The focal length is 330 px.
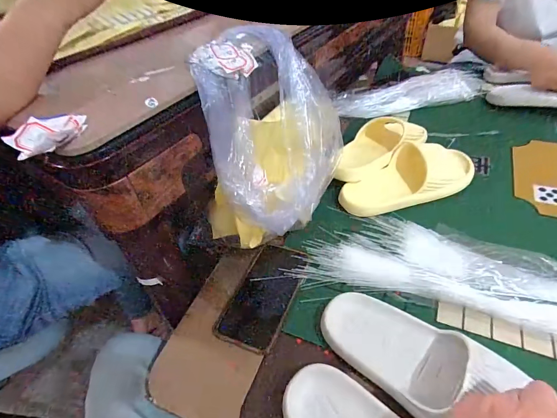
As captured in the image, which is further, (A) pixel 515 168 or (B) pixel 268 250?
(A) pixel 515 168

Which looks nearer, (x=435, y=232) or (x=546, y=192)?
(x=435, y=232)

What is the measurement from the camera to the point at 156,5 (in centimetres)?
65.4

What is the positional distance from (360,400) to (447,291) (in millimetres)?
189

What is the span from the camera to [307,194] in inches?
19.17

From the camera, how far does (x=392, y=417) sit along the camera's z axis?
1.087ft

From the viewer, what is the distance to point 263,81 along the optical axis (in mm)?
487

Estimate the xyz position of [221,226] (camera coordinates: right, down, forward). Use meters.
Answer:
(-0.090, 0.028, 0.530)

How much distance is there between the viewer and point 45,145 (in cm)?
29.9

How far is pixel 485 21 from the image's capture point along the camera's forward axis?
1.00m

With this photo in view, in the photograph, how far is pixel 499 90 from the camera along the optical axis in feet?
2.67

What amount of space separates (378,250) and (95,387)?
0.43 meters

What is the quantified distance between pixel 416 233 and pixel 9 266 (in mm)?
626

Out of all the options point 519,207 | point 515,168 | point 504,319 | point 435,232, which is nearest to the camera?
point 504,319

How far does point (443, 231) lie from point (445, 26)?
8.159 feet

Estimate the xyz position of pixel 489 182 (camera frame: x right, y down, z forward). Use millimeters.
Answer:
(385, -49, 608)

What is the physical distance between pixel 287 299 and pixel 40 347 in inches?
16.44

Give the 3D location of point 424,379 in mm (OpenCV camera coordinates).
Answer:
(157, 184, 359)

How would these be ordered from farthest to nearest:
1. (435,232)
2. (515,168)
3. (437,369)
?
1. (515,168)
2. (435,232)
3. (437,369)

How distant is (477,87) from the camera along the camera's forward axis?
0.85 m

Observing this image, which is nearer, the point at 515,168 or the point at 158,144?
the point at 158,144

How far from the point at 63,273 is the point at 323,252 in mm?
425

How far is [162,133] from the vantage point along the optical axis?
37.8 cm
